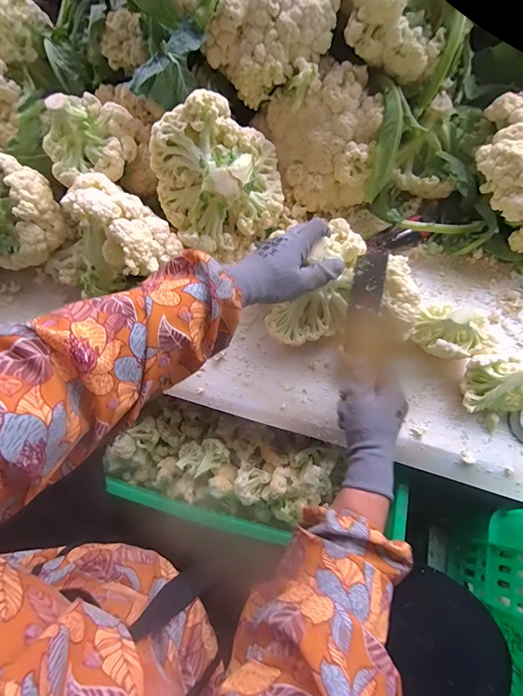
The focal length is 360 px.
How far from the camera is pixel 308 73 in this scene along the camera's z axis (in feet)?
1.60

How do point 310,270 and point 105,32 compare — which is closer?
point 310,270

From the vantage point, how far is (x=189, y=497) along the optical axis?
55.5 cm

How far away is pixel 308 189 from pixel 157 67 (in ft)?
0.87

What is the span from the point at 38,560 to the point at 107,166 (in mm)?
519

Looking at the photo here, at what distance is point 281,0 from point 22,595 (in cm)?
70.0

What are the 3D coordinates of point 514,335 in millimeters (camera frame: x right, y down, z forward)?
(372, -18, 527)

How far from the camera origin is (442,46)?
1.626 feet

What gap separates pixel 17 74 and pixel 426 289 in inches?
30.64

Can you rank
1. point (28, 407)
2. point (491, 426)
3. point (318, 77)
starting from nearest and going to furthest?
point (28, 407), point (491, 426), point (318, 77)

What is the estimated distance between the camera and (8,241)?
551mm

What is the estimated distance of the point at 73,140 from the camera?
1.713 feet

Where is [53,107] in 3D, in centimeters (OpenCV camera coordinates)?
(-28.1, -32.6, 48.5)

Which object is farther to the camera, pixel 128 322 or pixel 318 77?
pixel 318 77

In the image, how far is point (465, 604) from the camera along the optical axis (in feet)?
1.09

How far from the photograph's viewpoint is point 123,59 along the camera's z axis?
573 millimetres

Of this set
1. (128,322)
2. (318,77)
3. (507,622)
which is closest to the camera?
(128,322)

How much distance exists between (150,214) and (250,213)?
150mm

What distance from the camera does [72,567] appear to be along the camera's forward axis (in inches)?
14.23

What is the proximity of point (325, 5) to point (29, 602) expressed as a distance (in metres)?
0.71

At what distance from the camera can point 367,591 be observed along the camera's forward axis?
1.012 feet

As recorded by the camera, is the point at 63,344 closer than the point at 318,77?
Yes

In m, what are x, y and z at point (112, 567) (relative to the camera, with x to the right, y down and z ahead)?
(-0.157, 0.232, 0.378)
